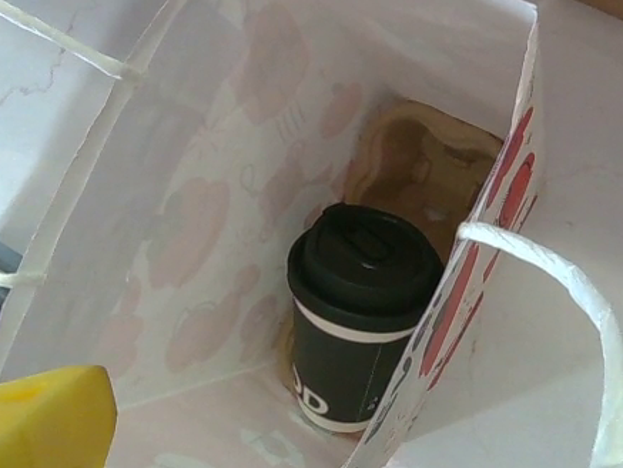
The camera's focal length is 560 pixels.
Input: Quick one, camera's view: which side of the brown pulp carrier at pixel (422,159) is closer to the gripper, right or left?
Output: left
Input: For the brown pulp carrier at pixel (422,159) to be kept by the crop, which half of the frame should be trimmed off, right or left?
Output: left
